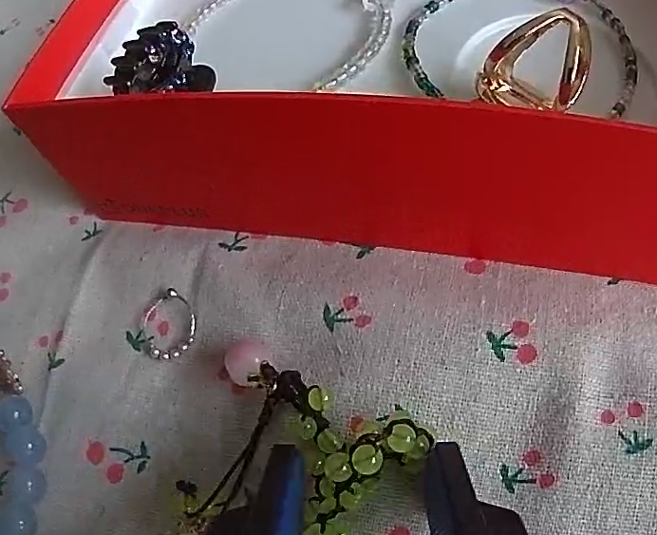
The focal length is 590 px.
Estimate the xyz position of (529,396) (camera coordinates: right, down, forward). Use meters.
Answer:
(0.044, 0.028, 0.122)

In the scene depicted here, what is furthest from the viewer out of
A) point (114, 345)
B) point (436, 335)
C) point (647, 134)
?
point (114, 345)

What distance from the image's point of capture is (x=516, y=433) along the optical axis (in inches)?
4.71

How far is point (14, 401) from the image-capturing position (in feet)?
0.492

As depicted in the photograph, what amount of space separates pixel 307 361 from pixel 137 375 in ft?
0.155

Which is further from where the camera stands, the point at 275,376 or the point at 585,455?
the point at 275,376

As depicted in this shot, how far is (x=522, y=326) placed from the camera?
130 millimetres

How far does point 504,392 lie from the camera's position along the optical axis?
0.123 meters

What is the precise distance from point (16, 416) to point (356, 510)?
0.332 ft

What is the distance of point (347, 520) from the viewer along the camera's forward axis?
4.67 inches

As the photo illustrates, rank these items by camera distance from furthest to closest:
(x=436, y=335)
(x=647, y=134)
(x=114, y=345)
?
(x=114, y=345), (x=436, y=335), (x=647, y=134)

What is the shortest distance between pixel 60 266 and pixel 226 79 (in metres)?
0.077

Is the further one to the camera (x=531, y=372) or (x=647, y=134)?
(x=531, y=372)

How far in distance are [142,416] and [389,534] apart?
0.070 meters

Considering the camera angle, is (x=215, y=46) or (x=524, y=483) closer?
(x=524, y=483)

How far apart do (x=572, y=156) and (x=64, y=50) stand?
0.447ft

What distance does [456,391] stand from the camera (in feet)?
0.414

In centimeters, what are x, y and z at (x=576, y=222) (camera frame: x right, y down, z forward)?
(5.3, -1.0, 11.8)

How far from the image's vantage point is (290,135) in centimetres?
11.8

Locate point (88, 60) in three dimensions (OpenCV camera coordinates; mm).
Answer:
(-71, -61, 155)

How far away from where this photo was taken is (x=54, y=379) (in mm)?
151

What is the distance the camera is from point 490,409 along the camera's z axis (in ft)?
0.403

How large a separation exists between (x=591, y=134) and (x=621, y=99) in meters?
0.038
